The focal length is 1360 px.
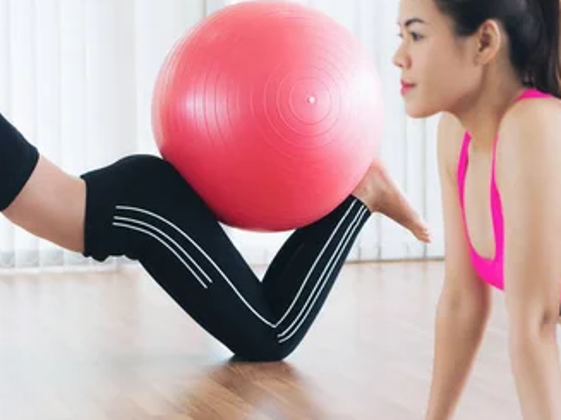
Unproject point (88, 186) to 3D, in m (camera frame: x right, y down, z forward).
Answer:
(-0.43, -0.05, 3.01)

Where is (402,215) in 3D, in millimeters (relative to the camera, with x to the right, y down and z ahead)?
(284, 12, 3182)

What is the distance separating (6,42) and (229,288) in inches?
77.7

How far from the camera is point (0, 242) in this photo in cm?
467

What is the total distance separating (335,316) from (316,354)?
22.2 inches

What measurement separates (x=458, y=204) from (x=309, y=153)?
0.82 m

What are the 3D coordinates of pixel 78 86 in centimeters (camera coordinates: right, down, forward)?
(-71, -43, 474)

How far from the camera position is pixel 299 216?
3.00 m

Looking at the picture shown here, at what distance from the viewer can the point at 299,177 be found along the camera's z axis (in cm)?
289

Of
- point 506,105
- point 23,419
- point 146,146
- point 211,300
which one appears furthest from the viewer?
point 146,146

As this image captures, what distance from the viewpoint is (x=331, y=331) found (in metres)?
3.57

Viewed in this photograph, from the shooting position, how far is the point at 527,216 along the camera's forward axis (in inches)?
71.0

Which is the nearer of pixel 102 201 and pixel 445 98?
pixel 445 98

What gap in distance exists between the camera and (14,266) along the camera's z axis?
15.4ft

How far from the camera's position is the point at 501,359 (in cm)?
321

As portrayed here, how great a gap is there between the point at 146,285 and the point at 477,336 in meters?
2.40

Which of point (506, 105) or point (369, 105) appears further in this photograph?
point (369, 105)

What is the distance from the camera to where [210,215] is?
3034mm

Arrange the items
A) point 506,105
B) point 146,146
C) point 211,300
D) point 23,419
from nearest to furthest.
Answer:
1. point 506,105
2. point 23,419
3. point 211,300
4. point 146,146

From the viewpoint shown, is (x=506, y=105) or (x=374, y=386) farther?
(x=374, y=386)

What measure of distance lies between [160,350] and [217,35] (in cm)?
82

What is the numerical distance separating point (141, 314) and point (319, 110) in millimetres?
1187

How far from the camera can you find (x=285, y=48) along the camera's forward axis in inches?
113
